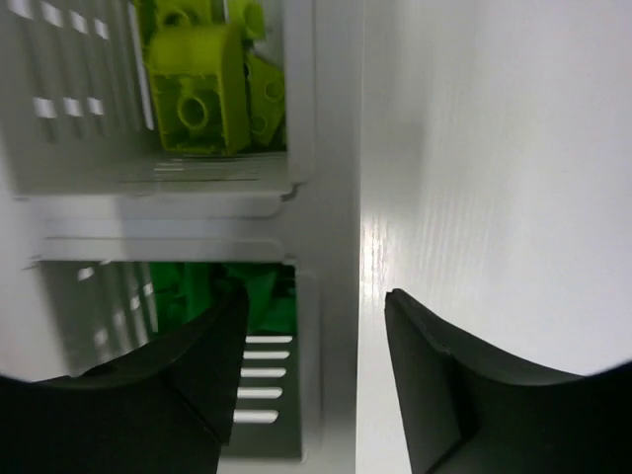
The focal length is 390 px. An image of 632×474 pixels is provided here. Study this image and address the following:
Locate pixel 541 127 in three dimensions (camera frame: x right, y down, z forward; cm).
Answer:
(11.9, -6.2, 20.9)

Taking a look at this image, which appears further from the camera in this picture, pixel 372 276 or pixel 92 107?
pixel 372 276

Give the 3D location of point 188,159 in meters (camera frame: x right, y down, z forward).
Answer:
(-0.054, -0.033, 0.154)

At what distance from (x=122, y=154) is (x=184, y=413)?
0.355 feet

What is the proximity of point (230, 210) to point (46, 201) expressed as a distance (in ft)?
0.16

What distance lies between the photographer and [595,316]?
24.5cm

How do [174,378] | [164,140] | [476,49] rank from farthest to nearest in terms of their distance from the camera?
[476,49] → [164,140] → [174,378]

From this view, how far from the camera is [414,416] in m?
0.11

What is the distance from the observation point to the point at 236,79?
0.15 m

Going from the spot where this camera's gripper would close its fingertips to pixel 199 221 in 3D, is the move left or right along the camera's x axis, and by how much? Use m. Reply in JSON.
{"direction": "left", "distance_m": 0.029}

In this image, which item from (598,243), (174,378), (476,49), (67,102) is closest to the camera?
(174,378)

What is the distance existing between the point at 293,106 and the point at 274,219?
28 mm

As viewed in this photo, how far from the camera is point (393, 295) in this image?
137mm

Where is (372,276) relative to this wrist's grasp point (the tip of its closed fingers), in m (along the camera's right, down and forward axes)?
(0.034, 0.000, 0.096)

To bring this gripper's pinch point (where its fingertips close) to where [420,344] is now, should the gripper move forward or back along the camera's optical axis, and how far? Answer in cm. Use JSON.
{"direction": "back", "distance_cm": 4.9}

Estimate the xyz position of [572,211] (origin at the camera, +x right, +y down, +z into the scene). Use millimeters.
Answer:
(145, -17, 224)

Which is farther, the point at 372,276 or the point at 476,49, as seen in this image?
the point at 372,276

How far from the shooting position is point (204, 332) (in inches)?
3.91

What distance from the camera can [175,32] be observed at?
145mm

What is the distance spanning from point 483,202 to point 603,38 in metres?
0.10

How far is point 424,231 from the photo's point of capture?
233 mm

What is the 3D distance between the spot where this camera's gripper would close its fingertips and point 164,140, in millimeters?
88

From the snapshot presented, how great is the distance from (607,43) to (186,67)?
204mm

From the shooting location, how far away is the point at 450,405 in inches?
3.06

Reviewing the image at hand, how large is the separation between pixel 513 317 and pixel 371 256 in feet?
0.33

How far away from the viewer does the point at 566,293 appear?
241 millimetres
